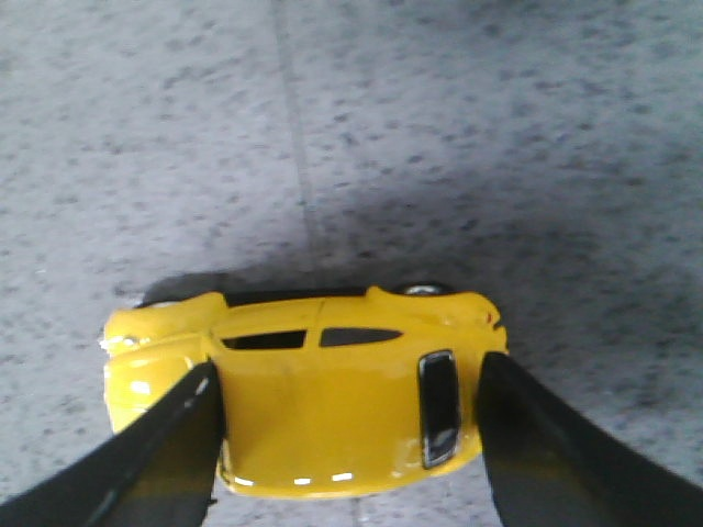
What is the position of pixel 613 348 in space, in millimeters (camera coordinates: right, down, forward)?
(72, 27, 149)

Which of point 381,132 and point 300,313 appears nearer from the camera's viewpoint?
point 300,313

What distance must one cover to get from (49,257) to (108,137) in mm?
38

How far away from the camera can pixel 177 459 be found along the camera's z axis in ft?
0.283

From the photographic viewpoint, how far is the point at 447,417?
110mm

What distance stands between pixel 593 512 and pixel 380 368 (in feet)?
0.165

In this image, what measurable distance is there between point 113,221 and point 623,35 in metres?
0.142

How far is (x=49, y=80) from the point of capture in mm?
147

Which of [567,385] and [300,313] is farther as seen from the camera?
[567,385]

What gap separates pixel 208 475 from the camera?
0.100 metres

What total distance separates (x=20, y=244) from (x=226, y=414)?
88 millimetres

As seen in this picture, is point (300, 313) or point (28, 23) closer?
point (300, 313)

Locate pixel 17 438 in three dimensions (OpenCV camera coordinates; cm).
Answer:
(-9.9, 5.6, 16.3)

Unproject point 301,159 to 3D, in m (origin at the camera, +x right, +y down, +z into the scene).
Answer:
(-0.013, -0.025, 0.146)

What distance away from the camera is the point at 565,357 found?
15.0cm

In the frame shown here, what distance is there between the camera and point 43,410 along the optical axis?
0.528ft

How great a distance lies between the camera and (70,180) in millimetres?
150

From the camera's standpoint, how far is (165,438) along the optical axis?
83 millimetres

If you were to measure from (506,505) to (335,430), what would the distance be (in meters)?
0.034

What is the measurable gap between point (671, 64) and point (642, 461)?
107mm

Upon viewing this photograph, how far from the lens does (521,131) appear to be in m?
0.142
